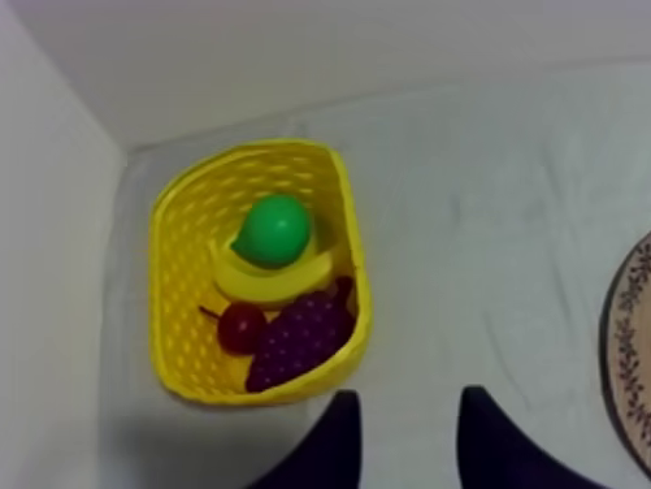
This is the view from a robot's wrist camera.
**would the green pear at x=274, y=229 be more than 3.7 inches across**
no

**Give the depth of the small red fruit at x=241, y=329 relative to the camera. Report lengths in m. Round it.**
0.44 meters

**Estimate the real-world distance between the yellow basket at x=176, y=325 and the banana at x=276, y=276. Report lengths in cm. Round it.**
11 centimeters

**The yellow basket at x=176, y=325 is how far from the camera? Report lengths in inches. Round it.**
16 inches

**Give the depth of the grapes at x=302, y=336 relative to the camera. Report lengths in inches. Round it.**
17 inches

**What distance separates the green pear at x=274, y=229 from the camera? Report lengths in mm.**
461 millimeters

